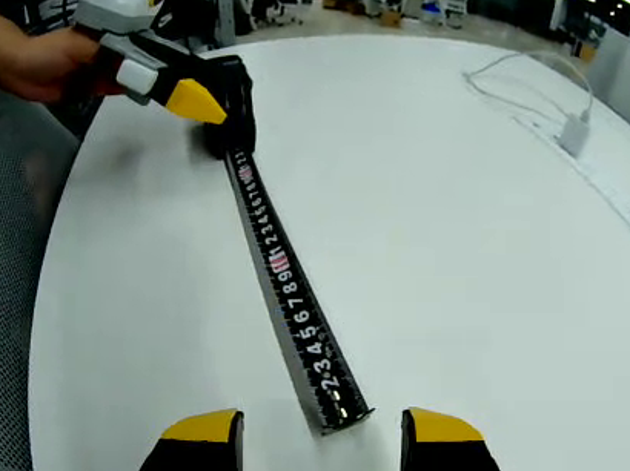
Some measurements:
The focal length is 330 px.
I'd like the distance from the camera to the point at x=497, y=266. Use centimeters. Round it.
The point at x=497, y=266 sits about 21 centimeters away.
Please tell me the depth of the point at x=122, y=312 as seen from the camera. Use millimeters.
It's roughly 177 millimeters from the lens.
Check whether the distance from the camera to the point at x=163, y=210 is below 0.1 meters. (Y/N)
N.
